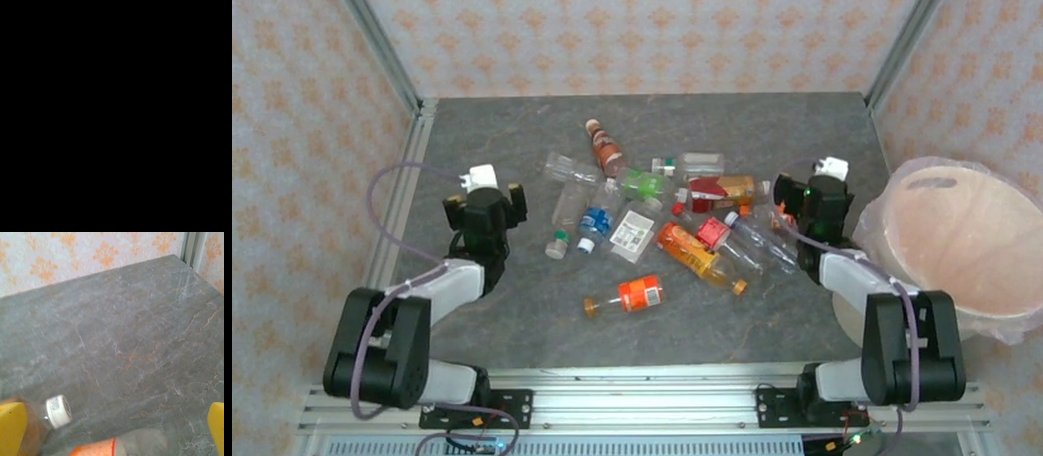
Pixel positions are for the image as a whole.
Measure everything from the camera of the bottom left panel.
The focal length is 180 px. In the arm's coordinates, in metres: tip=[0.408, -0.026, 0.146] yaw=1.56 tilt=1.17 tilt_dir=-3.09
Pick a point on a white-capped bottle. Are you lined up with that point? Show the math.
White-capped bottle: at (56, 411)
Going straight down, the gripper lands at: (129, 443)
Error right in the image ≈ -0.071 m
Error up in the image ≈ 0.031 m
Image right, in the arm's axes = (cos(yaw), sin(yaw)) = (cos(1.56), sin(1.56)) = (0.011, 1.000)
Image up, in the arm's axes = (-sin(yaw), cos(yaw)) = (-1.000, 0.011)
Move = error right × image right + error up × image up = -0.071 × (0.011, 1.000) + 0.031 × (-1.000, 0.011) = (-0.032, -0.071) m
New position = tip + move = (0.408, -0.026) + (-0.032, -0.071) = (0.376, -0.097) m
Length of the move = √((-0.032)² + (-0.071)²) = 0.078 m
Lined up (within 0.02 m)? 0.078 ≥ 0.02, so no
